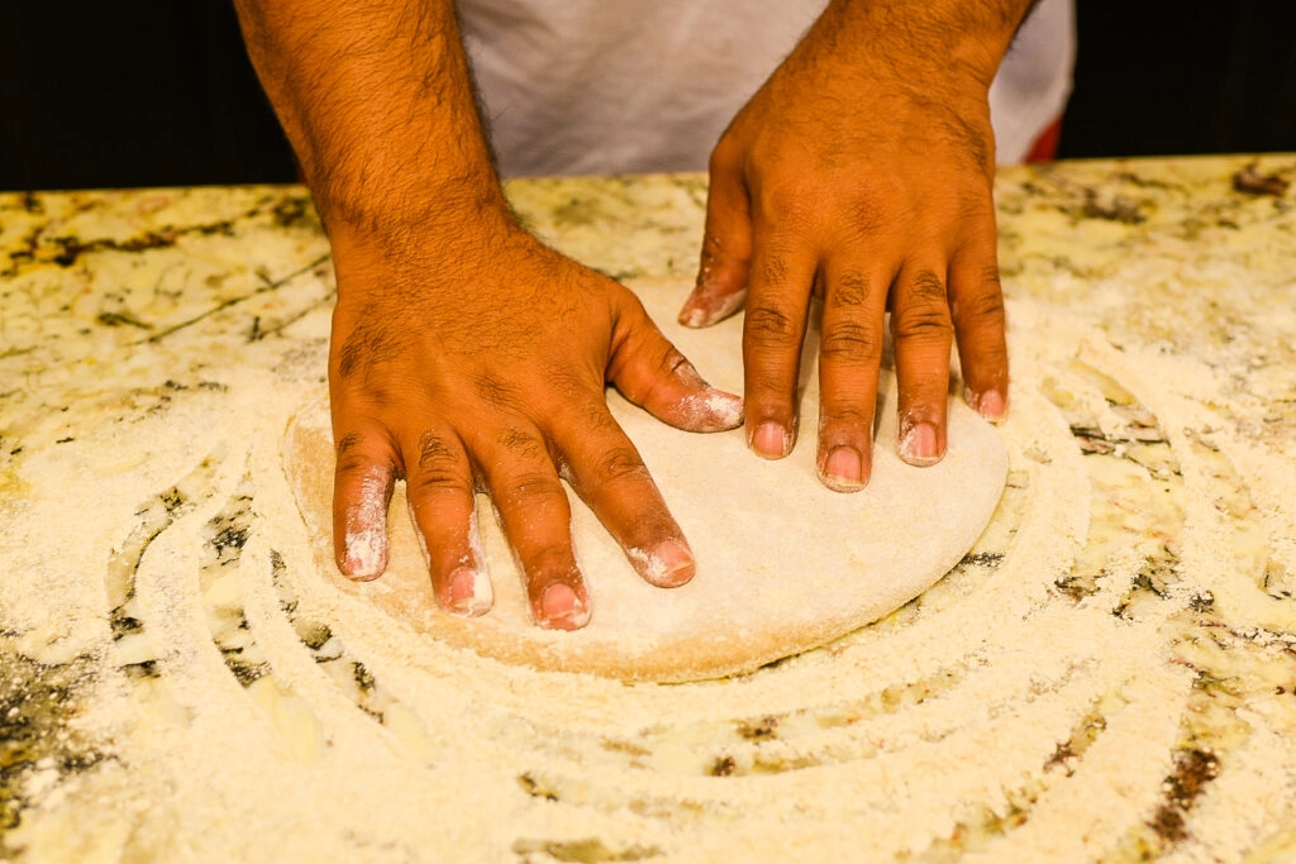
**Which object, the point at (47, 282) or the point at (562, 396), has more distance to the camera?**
The point at (47, 282)

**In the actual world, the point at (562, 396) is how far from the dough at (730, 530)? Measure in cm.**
8.2cm

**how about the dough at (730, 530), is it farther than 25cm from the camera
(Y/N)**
Y

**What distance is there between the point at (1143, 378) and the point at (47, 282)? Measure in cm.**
49.7cm

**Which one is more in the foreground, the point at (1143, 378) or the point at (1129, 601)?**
The point at (1129, 601)

